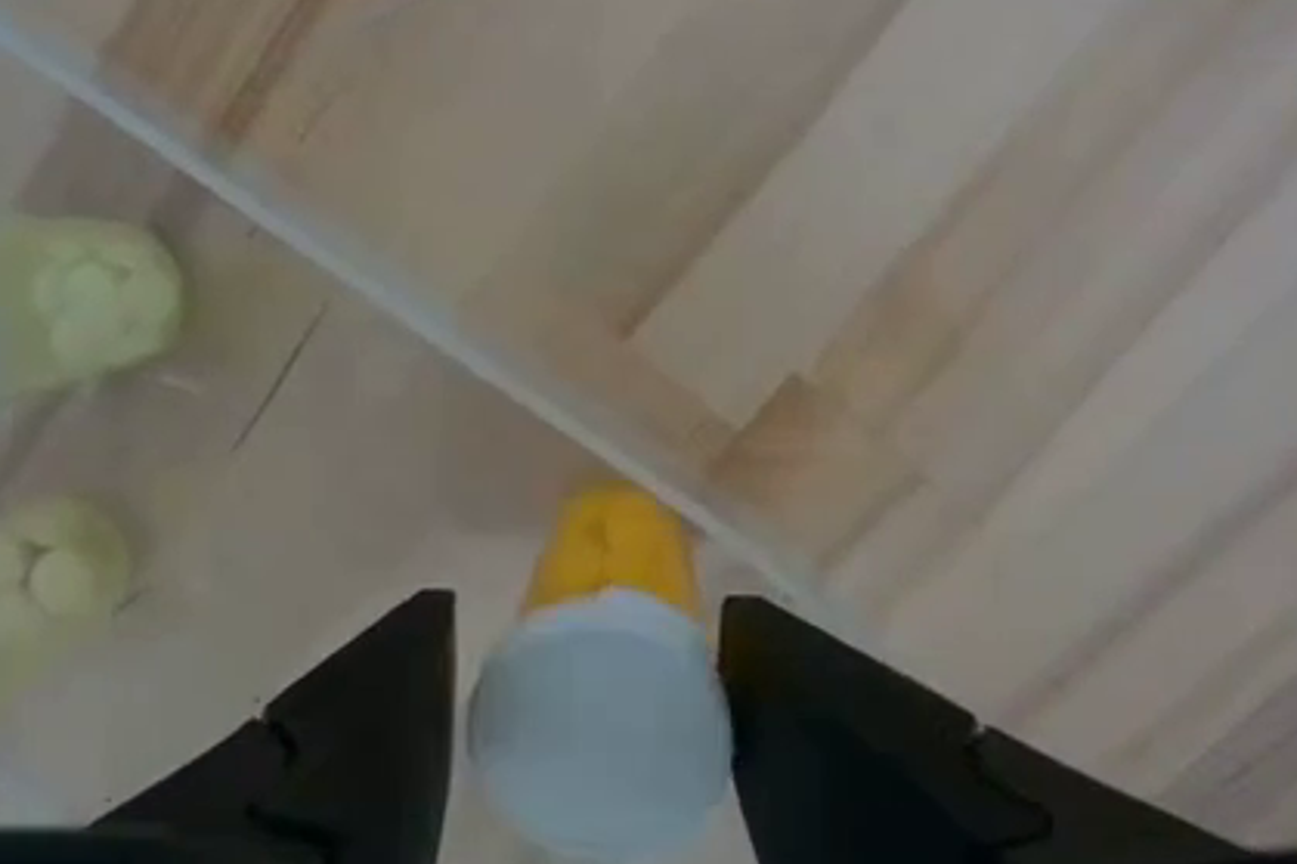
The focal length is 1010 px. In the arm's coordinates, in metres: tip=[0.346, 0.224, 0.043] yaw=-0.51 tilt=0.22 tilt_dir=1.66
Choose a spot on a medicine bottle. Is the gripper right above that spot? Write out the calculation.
Medicine bottle: at (598, 698)
Spot straight below the gripper: (607, 652)
Gap right in the image ~ 0.000 m
Gap up in the image ~ 0.002 m
Image right, in the arm's axes = (cos(yaw), sin(yaw)) = (cos(-0.51), sin(-0.51)) = (0.873, -0.488)
Image up, in the arm's axes = (-sin(yaw), cos(yaw)) = (0.488, 0.873)
Move = gap right * image right + gap up * image up = 0.000 * (0.873, -0.488) + 0.002 * (0.488, 0.873) = (0.001, 0.002) m
New position = tip + move = (0.346, 0.224) + (0.001, 0.002) = (0.347, 0.226) m
Distance to move = sqrt(0.001**2 + 0.002**2) = 0.002 m
Lined up (within 0.02 m)? 0.002 < 0.02, so yes
